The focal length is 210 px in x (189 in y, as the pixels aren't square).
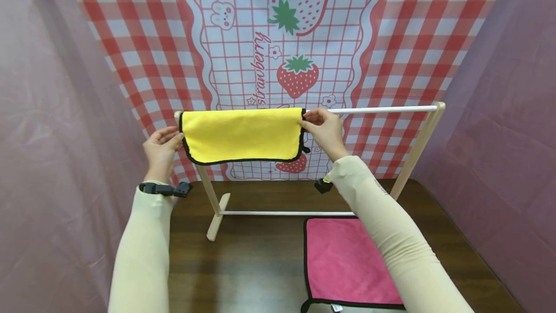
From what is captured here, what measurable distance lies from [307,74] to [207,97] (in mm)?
323

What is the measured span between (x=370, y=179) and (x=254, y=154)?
0.275 metres

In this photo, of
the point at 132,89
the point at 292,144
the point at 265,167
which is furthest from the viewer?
the point at 265,167

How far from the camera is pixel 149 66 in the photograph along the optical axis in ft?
1.993

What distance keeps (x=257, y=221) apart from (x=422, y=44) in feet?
2.546

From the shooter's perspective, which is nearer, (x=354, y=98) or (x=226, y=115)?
(x=226, y=115)

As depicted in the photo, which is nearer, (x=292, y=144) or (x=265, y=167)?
(x=292, y=144)

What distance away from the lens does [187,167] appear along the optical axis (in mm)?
895

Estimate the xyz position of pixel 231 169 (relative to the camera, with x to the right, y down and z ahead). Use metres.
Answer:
(-0.179, 0.064, 0.898)

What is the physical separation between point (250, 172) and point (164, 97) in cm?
44.9

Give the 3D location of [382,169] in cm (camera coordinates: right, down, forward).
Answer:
(45.4, 6.2, 87.3)

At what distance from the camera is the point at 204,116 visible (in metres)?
0.490

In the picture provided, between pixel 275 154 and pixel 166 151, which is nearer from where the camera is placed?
pixel 166 151

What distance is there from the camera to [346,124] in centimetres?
74.9

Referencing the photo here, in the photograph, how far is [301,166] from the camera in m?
0.873

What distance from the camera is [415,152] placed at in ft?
1.798

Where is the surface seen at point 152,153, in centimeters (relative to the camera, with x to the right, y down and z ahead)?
(-25.1, -0.6, 43.8)

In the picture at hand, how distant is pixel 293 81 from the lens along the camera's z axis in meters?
0.640

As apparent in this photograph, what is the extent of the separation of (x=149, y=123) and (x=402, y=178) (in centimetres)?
80.7

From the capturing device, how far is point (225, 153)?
535 millimetres

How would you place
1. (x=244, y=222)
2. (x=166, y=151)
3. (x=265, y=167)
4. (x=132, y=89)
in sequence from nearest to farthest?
1. (x=166, y=151)
2. (x=132, y=89)
3. (x=244, y=222)
4. (x=265, y=167)

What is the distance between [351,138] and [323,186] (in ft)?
1.418

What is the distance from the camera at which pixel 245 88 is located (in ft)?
2.102
